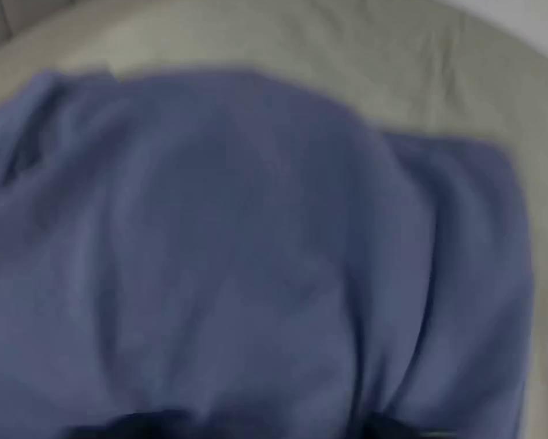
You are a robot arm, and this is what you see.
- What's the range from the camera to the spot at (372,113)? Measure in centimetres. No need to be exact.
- ~20 centimetres
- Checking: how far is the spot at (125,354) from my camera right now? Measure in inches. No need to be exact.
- ~5 inches
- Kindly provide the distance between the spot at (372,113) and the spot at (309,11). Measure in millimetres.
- ~209 millimetres
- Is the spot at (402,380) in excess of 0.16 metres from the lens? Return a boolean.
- false
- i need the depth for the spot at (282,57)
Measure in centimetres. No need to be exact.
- ~24 centimetres
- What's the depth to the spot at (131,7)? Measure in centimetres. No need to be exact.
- ~32 centimetres
